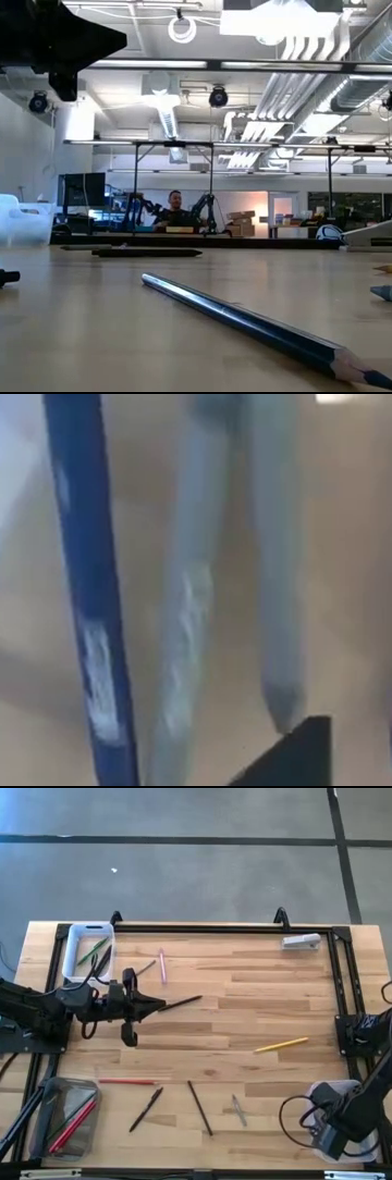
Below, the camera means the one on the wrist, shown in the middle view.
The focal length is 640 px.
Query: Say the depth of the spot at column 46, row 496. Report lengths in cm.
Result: I'd estimate 11.3 centimeters.
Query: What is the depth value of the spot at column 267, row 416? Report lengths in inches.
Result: Approximately 4.1 inches.
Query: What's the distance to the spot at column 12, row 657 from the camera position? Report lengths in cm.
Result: The camera is 12.6 centimeters from the spot at column 12, row 657.
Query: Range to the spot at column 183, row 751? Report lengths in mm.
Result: Depth: 133 millimeters.
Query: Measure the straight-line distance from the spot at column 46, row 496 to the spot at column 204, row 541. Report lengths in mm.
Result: They're about 26 millimeters apart.
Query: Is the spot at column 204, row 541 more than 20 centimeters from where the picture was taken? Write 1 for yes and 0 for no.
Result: 0
